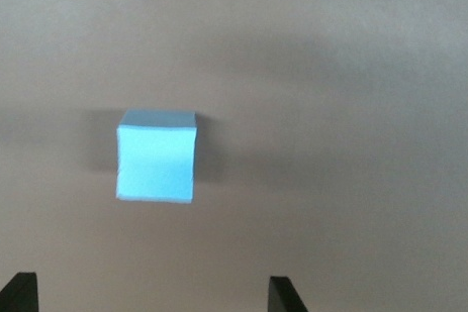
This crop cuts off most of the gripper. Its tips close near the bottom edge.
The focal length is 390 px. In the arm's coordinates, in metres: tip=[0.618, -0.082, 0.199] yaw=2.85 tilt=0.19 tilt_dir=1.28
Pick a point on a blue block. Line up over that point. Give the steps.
Blue block: pixel (156, 157)
Going straight down, the gripper lands at: (164, 181)
Gap right in the picture ≈ -0.005 m
Gap up in the picture ≈ 0.019 m
Picture right, in the arm's axes = (cos(yaw), sin(yaw)) = (cos(2.85), sin(2.85)) = (-0.958, 0.287)
Picture up, in the arm's axes = (-sin(yaw), cos(yaw)) = (-0.287, -0.958)
Move = gap right × picture right + gap up × picture up = -0.005 × (-0.958, 0.287) + 0.019 × (-0.287, -0.958) = (-0.001, -0.020) m
Target = tip + move = (0.618, -0.082) + (-0.001, -0.020) = (0.617, -0.102) m
Distance to move = √((-0.001)² + (-0.020)²) = 0.02002 m
Already lined up (within 0.02 m)? 0.02002 ≥ 0.02, so no
